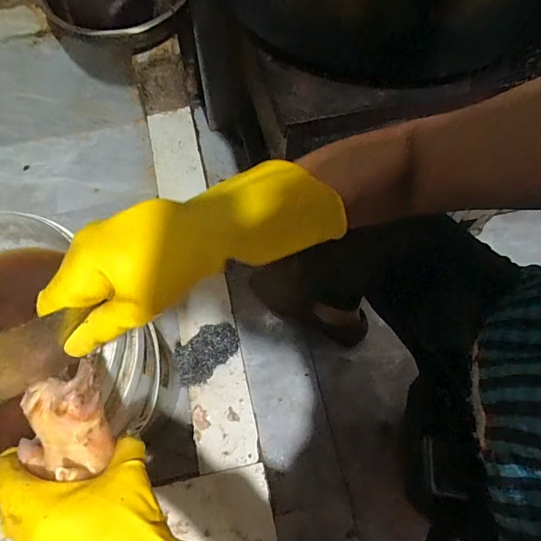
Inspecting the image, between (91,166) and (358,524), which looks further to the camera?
(91,166)

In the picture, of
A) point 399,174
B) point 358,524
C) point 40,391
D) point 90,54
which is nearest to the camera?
point 40,391

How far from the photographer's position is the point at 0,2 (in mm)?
854

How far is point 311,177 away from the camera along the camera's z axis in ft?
1.029

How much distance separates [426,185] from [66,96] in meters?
0.870

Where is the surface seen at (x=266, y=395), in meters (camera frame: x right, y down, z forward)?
(-0.010, 0.266, 0.791)

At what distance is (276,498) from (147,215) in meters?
0.642

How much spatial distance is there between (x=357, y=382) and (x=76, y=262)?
0.715 meters

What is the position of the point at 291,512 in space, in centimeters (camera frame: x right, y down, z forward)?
(3.9, 45.4, 68.8)

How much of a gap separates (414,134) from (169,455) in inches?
25.07

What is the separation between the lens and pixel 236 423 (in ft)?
1.778

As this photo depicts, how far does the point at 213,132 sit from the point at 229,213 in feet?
2.945

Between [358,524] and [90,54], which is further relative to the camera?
[90,54]

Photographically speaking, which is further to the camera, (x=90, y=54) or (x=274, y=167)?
(x=90, y=54)

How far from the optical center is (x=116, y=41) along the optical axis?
705mm

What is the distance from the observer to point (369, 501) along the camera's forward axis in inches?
29.05

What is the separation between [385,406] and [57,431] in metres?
0.700

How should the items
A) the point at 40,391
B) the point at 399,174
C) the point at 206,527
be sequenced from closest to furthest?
the point at 40,391
the point at 399,174
the point at 206,527

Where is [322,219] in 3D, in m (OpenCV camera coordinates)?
(0.042, -0.042, 0.319)

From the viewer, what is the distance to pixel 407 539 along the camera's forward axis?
2.321 feet

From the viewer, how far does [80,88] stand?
0.867 metres

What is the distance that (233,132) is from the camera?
1109 millimetres

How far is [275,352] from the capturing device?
2.728 feet
